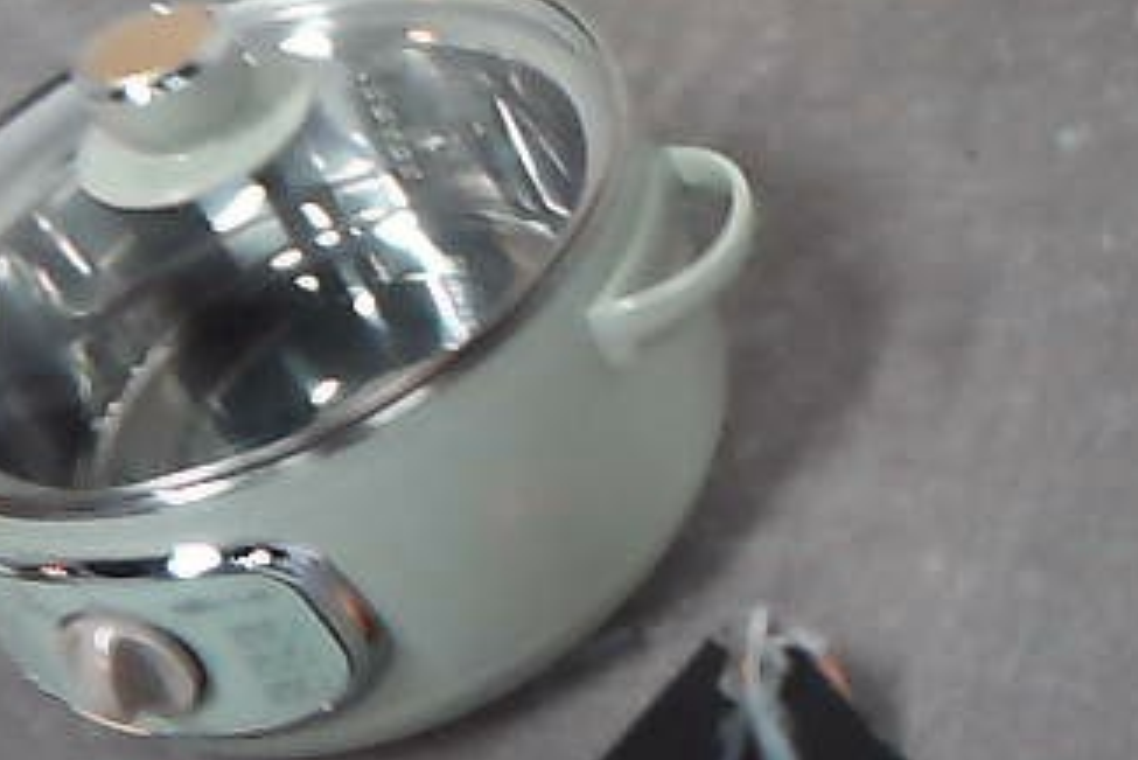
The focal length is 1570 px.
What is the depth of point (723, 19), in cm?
73.3
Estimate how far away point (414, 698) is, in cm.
43.7
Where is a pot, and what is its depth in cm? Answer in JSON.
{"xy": [372, 464], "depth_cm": 39.2}
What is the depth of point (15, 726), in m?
0.527
